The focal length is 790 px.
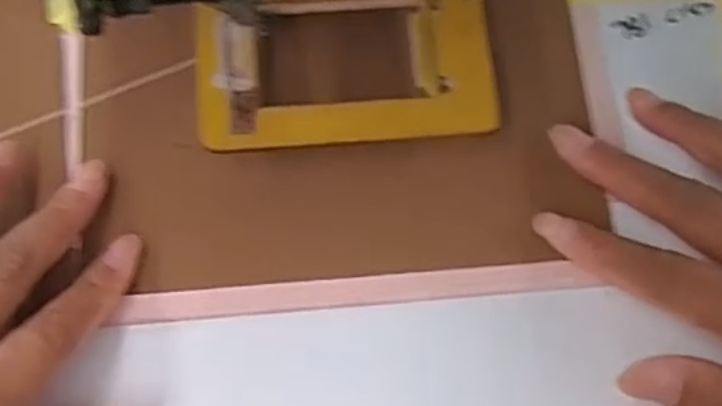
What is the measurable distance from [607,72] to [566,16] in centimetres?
2.9

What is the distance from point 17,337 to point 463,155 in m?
0.165

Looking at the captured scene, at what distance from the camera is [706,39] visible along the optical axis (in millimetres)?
320

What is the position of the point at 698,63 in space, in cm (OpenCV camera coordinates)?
(13.4, -5.5, 31.5)

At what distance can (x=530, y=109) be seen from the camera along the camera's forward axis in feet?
0.998

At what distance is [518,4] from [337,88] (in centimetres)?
8.3

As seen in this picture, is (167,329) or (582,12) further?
(582,12)

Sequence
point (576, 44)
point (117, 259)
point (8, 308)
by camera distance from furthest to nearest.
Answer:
point (576, 44), point (117, 259), point (8, 308)

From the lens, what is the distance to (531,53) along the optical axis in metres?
0.314

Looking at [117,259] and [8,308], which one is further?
[117,259]

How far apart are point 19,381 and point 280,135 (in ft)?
0.378

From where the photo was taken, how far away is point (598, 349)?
28.0 cm

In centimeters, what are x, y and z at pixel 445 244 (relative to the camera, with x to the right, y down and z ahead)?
(3.1, 1.5, 28.9)

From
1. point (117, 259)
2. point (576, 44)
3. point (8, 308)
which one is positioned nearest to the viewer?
point (8, 308)

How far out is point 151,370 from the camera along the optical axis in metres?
0.263

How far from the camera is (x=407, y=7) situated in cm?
30.0

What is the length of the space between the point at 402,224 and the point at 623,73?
0.108 meters

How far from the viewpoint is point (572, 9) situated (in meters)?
0.322

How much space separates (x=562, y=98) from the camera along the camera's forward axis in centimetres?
30.8

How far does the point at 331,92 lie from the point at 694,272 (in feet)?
0.471

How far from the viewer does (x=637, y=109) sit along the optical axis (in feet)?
0.972

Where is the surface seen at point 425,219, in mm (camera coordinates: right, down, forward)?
(24, 6, 291)

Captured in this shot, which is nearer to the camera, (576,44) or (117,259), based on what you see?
(117,259)
